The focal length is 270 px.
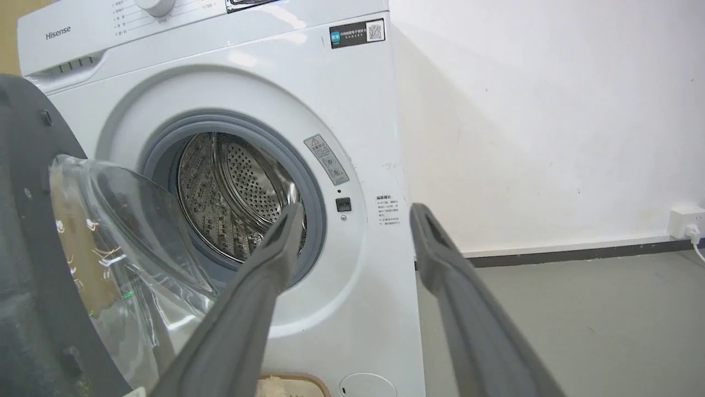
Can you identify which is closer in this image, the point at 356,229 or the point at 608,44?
the point at 356,229

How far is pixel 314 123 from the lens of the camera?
38.1 centimetres

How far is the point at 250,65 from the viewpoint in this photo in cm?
35.7

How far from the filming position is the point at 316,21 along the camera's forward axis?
331 millimetres

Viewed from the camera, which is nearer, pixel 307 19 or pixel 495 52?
pixel 307 19

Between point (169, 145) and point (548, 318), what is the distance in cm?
97.8

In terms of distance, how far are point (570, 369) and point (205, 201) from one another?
34.00 inches

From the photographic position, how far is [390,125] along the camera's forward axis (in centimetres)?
35.1

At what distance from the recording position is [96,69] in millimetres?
395

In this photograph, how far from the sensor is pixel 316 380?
0.506 meters

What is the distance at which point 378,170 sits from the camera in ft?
1.226

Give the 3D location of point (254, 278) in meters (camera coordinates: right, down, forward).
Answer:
(-0.027, 0.023, 0.076)

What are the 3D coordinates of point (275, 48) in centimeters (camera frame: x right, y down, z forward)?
(-10.0, -19.4, 34.6)

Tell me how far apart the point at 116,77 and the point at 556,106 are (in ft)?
3.325

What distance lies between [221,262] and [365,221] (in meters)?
0.322

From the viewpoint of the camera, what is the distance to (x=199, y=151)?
0.468 meters

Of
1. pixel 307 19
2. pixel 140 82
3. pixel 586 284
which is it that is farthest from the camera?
pixel 586 284

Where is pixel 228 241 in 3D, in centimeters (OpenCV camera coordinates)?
(-23.9, 8.4, 52.3)

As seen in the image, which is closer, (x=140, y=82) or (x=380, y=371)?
(x=140, y=82)

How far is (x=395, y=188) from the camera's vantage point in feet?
1.244

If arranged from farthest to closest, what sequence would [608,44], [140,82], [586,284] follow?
1. [586,284]
2. [608,44]
3. [140,82]

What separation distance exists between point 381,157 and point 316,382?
1.423ft

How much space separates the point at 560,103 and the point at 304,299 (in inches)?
33.84
